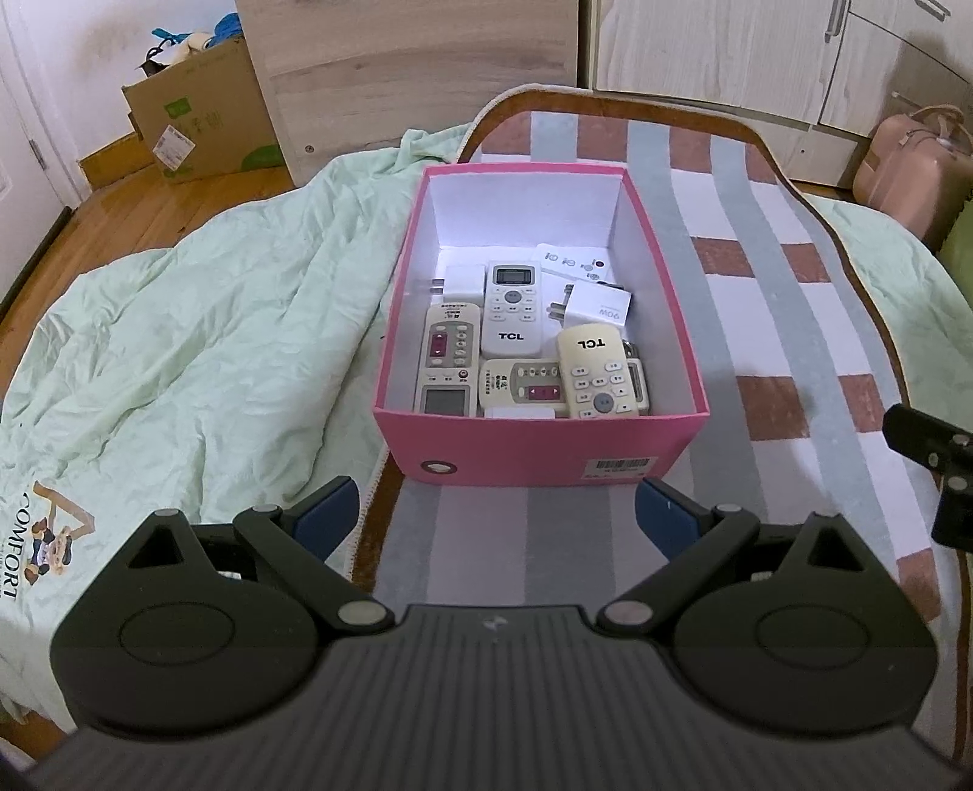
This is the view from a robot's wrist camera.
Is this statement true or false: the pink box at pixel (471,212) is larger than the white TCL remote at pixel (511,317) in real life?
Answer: true
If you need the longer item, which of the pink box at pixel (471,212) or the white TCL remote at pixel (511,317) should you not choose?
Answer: the white TCL remote
